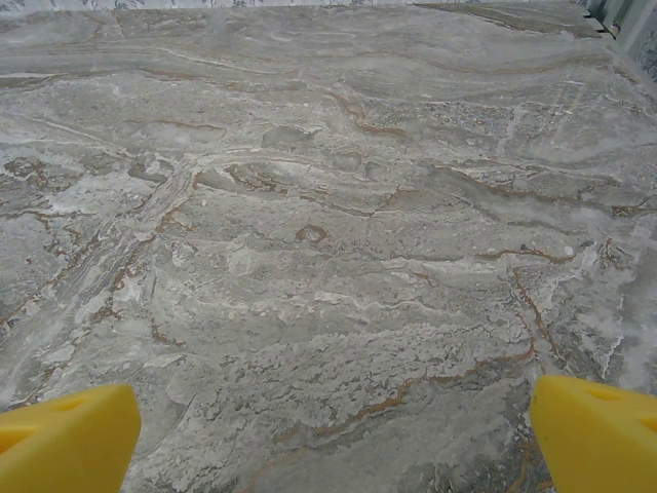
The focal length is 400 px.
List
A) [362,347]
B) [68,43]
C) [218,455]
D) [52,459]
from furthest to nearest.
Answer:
[68,43]
[362,347]
[218,455]
[52,459]

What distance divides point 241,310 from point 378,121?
5.92 inches

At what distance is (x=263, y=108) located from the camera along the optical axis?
0.263 metres

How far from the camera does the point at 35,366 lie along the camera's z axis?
15.9cm

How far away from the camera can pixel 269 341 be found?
0.541 feet

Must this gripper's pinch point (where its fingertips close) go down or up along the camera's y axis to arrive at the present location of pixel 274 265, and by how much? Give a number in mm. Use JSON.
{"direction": "up", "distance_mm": 27}

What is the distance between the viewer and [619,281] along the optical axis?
0.593ft

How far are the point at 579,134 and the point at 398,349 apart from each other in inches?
7.39

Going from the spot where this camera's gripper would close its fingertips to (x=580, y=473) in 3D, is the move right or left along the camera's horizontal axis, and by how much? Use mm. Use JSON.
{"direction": "right", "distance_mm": 48}

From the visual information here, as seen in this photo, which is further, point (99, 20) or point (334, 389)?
point (99, 20)

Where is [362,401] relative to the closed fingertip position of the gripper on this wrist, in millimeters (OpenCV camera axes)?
(11, 22, 57)

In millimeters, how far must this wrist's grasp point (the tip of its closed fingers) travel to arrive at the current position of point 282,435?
62

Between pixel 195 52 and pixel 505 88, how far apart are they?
232mm

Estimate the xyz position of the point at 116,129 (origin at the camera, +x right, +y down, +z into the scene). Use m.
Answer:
(-0.135, -0.074, 0.251)

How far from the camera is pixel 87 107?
26.6 centimetres

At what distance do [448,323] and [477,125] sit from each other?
0.142m

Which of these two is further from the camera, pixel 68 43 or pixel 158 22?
pixel 158 22

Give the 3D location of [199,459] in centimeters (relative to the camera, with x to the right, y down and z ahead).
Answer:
(-4.5, 7.4, 13.8)

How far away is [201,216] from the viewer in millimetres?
207

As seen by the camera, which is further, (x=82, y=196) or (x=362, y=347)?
(x=82, y=196)

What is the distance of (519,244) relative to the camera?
0.194 metres

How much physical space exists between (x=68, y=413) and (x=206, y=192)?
0.155 meters

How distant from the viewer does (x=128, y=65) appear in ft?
0.982

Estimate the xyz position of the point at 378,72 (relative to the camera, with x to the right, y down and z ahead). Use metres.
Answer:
(0.035, -0.127, 0.290)

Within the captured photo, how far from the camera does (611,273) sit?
0.183 m

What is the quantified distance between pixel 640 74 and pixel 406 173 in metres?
0.209

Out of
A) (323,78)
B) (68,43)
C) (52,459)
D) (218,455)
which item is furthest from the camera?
(68,43)
